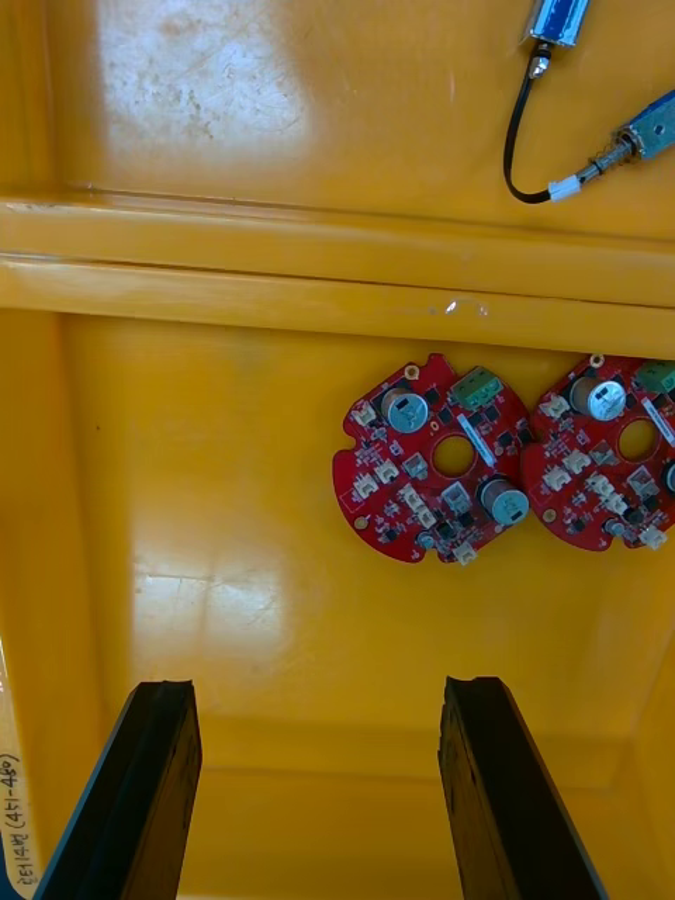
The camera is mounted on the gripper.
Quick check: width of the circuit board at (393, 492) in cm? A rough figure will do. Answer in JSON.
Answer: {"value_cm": 8}
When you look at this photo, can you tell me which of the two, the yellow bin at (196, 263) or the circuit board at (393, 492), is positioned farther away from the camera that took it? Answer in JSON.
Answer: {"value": "circuit board"}
